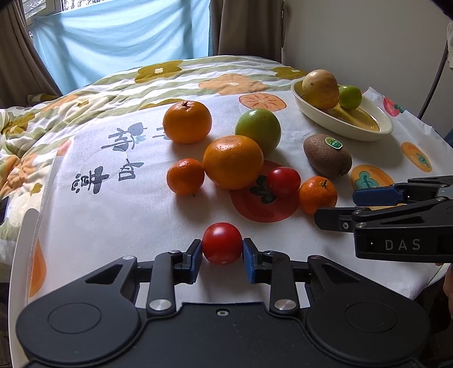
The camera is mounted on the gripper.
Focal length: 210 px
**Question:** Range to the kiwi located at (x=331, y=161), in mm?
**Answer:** 202

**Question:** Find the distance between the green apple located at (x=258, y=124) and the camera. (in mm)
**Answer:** 215

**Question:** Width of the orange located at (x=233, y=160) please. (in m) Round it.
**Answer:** 0.06

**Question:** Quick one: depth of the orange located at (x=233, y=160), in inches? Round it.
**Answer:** 7

